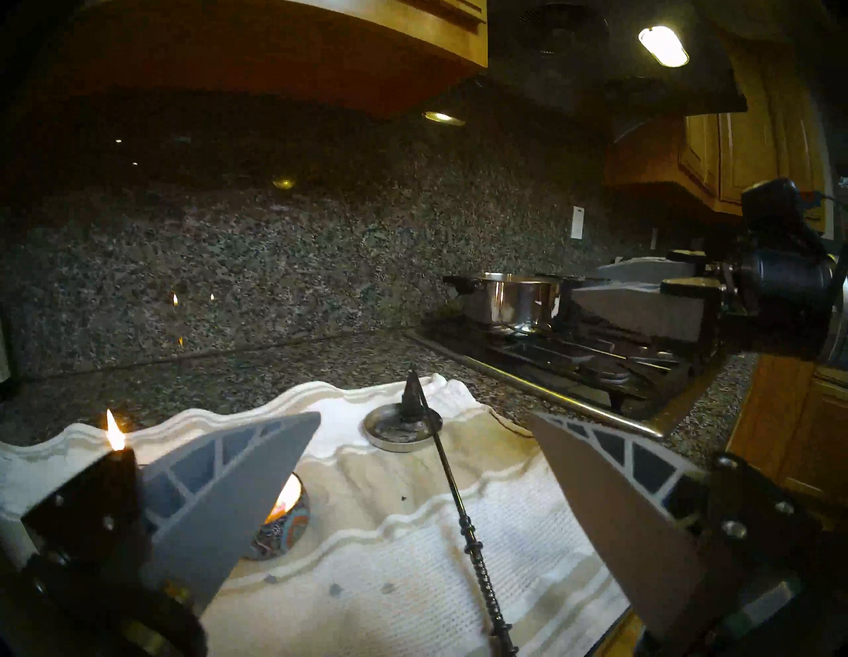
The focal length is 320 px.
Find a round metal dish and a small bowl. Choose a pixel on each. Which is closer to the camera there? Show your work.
Round metal dish: at (387, 432), depth ≈ 32.5 cm
Small bowl: at (278, 534), depth ≈ 17.3 cm
Compare the depths: 17.3 < 32.5
Closer: small bowl
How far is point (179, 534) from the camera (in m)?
0.052
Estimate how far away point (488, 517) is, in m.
0.221
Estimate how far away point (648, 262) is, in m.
0.255
